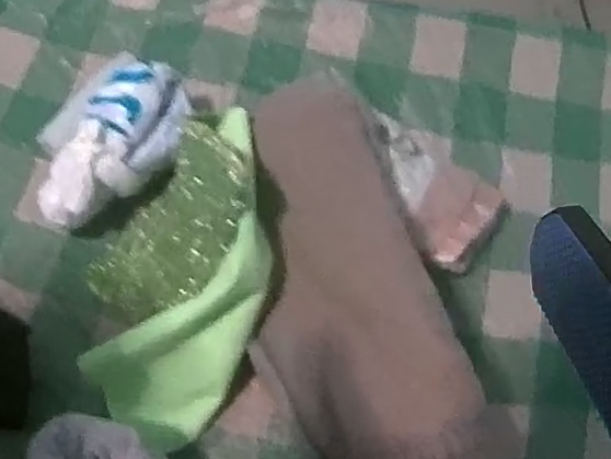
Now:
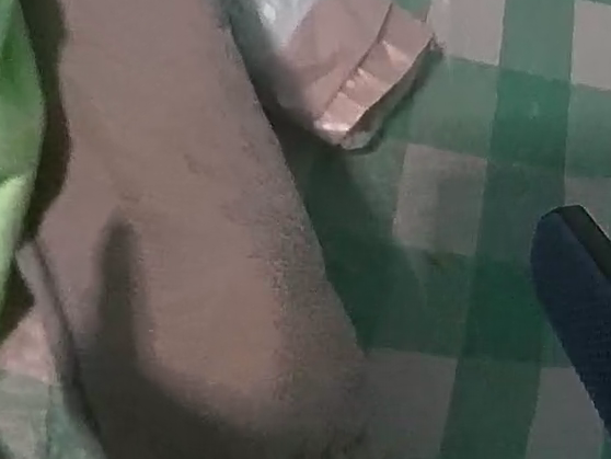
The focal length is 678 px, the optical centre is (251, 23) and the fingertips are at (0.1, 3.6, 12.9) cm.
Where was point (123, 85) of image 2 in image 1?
[331, 235]
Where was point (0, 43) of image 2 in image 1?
[253, 212]
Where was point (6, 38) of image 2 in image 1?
[254, 209]
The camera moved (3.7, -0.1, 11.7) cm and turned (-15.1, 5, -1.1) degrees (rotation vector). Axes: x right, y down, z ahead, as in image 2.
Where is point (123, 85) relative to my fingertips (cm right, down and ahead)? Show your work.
Match in image 1: (331, 235)
Lens distortion: small
Without the rotation = (331, 235) rotated by (15.1, -5, 1.1) degrees = (267, 50)
Parallax in x = 267 − 123 = 144 px
Pixels from centre = 267 − 251 = 16 px
Depth = (focal length × move right − pixels from centre × move ahead) / parallax = (678 × 3.7 − 16 × 11.7) / 144 = (2508.6 − 187.2) / 144 = 2321.4 / 144 = 16.1 cm
Right of the camera = (x − centre x) × depth / focal length = (123 − 251) × 16.1 / 678 = -3.0 cm
Down from the camera = (y − centre y) × depth / focal length = (85 − 23) × 16.1 / 678 = 1.5 cm
From the fingertips = (right, down, depth) − fingertips = (-3.0, 1.5, 16.1) − (0.1, 3.6, 12.9) = (-3.1, -2.1, 3.2) cm
If I closed now, would that point be between the fingertips? no
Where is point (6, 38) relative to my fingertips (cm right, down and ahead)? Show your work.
Match in image 1: (254, 209)
Lens distortion: small
Without the rotation = (254, 209) rotated by (15.1, -5, 1.1) degrees = (194, 26)
Parallax in x = 194 − 6 = 188 px
Pixels from centre = 194 − 251 = -57 px
Depth = (focal length × move right − pixels from centre × move ahead) / parallax = (678 × 3.7 − (-57) × 11.7) / 188 = (2508.6 − (-666.9)) / 188 = 3175.5 / 188 = 16.9 cm
Right of the camera ≈ -6.4 cm
Down from the camera ≈ 0.4 cm
From the fingertips = (right, down, depth) − fingertips = (-6.4, 0.4, 16.9) − (0.1, 3.6, 12.9) = (-6.5, -3.2, 4.0) cm
If I closed now, would that point be between the fingertips? no
